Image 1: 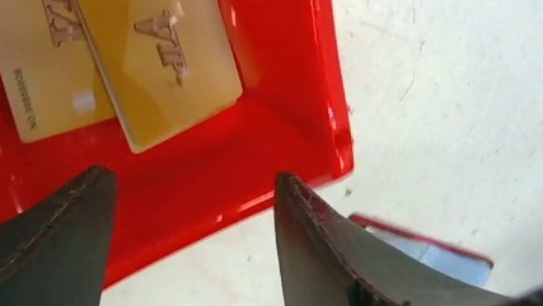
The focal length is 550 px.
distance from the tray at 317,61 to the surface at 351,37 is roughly 11.0 centimetres
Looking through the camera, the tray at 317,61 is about 18.1 centimetres away.
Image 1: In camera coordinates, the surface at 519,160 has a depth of 40.2 centimetres.
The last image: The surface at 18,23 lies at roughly 18.7 centimetres from the camera.
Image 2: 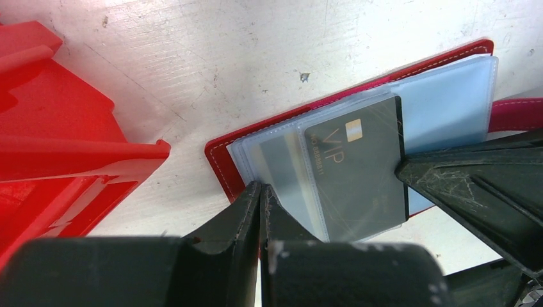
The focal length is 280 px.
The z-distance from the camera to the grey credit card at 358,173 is 15.8 centimetres.
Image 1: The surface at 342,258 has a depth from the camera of 8.9 centimetres.
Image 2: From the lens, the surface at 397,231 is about 21.2 centimetres away.
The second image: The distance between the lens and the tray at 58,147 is 6.5 centimetres.
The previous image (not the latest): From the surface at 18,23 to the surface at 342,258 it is 15.5 centimetres.
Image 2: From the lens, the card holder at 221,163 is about 14.8 centimetres away.
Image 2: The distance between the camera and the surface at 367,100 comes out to 14.0 centimetres.
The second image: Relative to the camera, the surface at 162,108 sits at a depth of 12.7 centimetres.
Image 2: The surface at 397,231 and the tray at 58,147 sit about 21.7 centimetres from each other.
